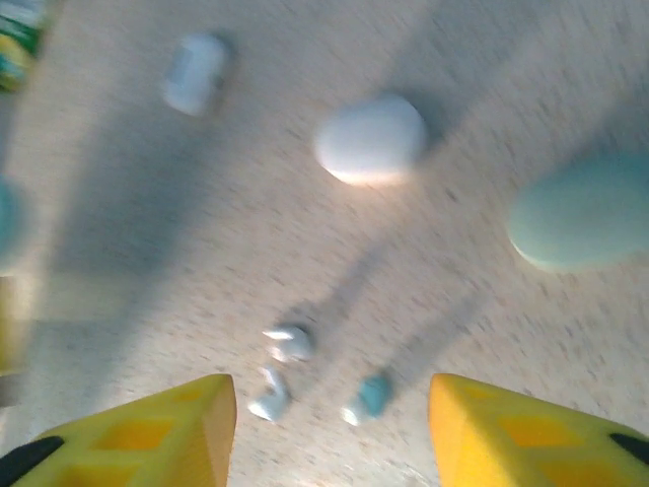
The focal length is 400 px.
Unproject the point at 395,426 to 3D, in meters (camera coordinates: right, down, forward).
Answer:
(0.036, 0.092, 0.202)

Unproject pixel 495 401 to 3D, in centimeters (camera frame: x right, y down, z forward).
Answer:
(3.2, 2.9, 7.5)

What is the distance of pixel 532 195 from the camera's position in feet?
0.537

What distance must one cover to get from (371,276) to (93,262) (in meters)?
0.263

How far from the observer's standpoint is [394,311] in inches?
8.31

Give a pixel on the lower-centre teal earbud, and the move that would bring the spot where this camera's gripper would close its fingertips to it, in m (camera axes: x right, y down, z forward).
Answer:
(373, 394), offset (0.022, 0.039, 0.105)

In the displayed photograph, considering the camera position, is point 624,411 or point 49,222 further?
point 49,222

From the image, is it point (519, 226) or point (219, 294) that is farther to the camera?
point (219, 294)

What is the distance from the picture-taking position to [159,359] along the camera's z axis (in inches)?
11.49

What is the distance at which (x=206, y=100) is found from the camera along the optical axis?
0.288 metres

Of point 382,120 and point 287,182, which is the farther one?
point 287,182

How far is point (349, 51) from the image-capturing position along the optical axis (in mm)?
248

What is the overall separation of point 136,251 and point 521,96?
291mm

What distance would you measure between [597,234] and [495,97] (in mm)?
89

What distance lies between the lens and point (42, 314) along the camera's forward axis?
0.378 m

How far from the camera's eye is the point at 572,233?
0.154 m

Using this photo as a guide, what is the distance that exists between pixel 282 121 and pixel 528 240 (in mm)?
174

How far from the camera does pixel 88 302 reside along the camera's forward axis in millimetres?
343
